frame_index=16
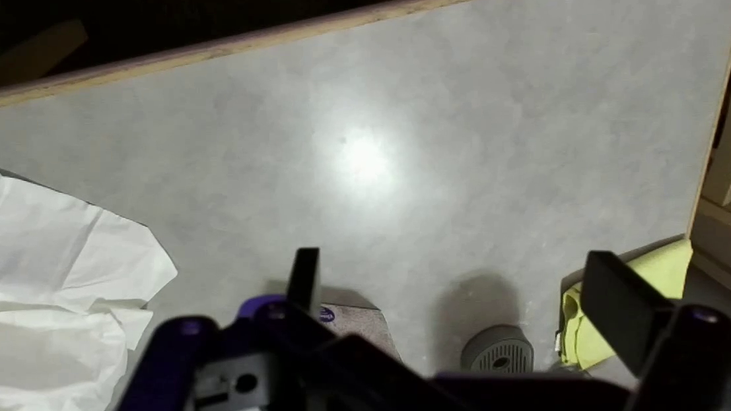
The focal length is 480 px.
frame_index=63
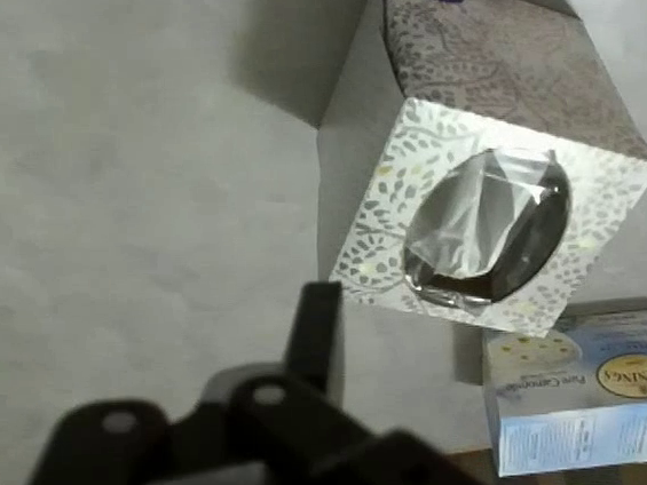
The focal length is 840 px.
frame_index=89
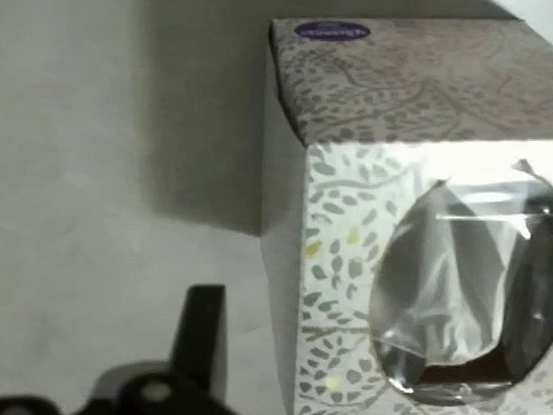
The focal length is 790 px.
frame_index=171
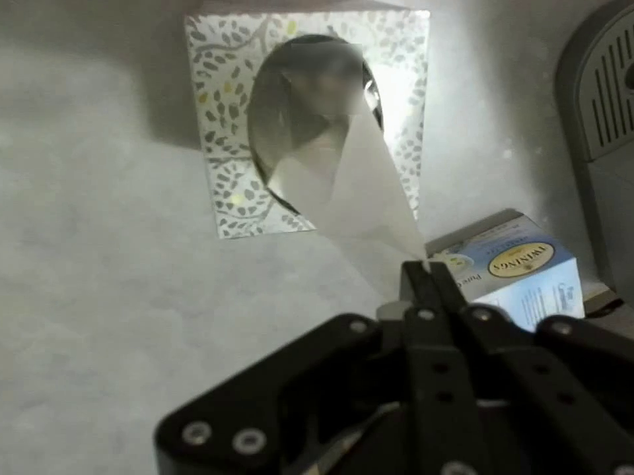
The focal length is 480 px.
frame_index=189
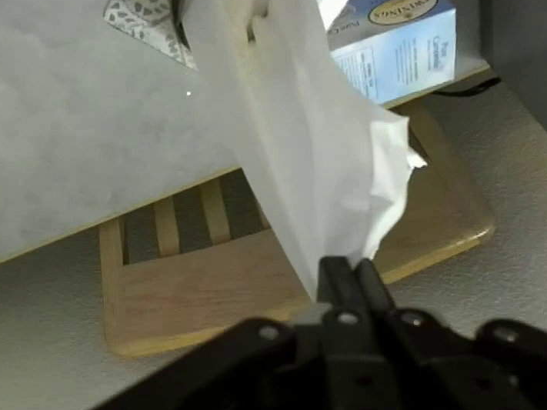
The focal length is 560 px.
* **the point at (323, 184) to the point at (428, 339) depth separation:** 2 in.
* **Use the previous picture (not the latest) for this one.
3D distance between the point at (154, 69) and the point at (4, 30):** 4 in.
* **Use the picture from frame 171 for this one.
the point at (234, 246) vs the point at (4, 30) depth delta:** 4 in.
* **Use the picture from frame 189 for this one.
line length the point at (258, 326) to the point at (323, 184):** 3 in.
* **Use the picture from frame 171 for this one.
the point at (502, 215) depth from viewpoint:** 17 in.
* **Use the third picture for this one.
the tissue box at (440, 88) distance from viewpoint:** 10 in.
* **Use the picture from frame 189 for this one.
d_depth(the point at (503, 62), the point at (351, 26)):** 3 in.
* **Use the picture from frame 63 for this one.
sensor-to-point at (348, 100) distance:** 16 in.
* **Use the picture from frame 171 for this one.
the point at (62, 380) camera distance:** 18 in.
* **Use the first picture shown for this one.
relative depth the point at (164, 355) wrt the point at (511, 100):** -18 in.
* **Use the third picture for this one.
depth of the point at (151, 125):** 14 in.
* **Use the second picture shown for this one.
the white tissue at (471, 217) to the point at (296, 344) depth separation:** 8 in.
